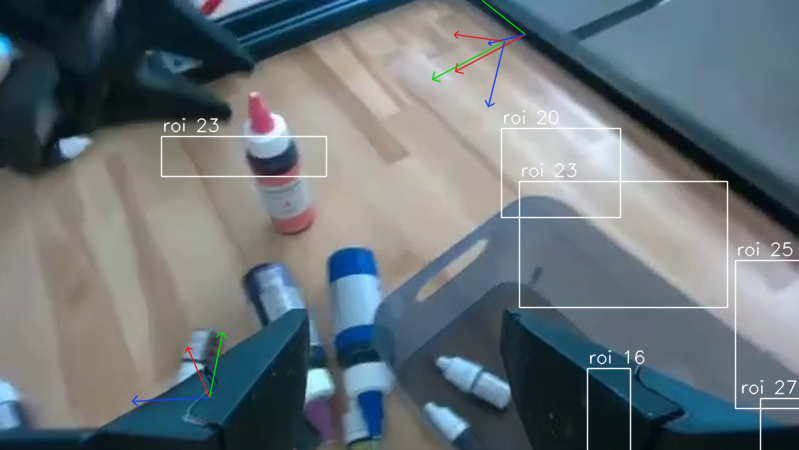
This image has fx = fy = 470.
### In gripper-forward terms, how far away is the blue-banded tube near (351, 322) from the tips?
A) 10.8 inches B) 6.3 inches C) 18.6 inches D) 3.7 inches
B) 6.3 inches

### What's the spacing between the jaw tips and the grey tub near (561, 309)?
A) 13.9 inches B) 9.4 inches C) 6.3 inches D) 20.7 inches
B) 9.4 inches

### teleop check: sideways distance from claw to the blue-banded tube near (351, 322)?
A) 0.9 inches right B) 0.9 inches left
B) 0.9 inches left

